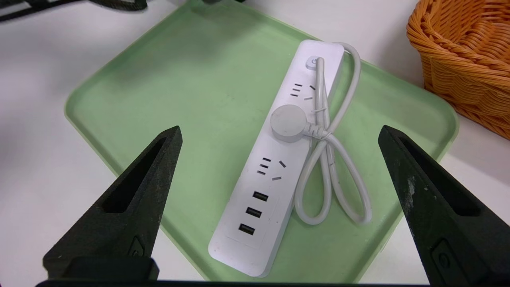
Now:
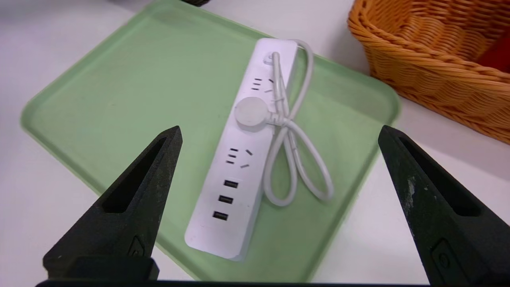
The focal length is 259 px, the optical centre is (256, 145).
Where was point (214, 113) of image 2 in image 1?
[249, 117]
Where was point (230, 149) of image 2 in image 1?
[262, 158]
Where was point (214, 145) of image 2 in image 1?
[246, 150]
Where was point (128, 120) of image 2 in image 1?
[163, 117]
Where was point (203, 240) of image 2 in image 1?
[227, 253]
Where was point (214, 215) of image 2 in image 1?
[240, 228]
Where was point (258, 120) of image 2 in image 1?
[295, 130]
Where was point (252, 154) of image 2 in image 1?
[285, 166]
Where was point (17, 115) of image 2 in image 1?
[62, 103]
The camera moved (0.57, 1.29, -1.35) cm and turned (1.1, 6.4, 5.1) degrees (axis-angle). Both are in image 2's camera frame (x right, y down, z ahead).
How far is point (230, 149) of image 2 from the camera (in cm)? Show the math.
Same point in image 1: (262, 158)
Lens distortion: small
Without the rotation = (262, 158) rotated by (-1.1, -6.4, -5.1) degrees = (234, 164)
Disparity in y = 164 - 149 = 15 px
Pixels from centre = 164 - 145 = 19 px
Depth = (focal length · move down - pixels from centre · move ahead) / disparity = (259 · 1.29 - 19 · (-1.35)) / 15 = (334.11 - (-25.65)) / 15 = 359.76 / 15 = 24.0 cm
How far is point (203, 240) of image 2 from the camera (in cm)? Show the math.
Same point in image 1: (227, 253)
Lens distortion: small
Without the rotation = (227, 253) rotated by (-1.1, -6.4, -5.1) degrees = (207, 264)
Disparity in y = 264 - 240 = 24 px
Pixels from centre = 264 - 145 = 119 px
Depth = (focal length · move down - pixels from centre · move ahead) / disparity = (259 · 1.29 - 119 · (-1.35)) / 24 = (334.11 - (-160.65)) / 24 = 494.76 / 24 = 20.6 cm
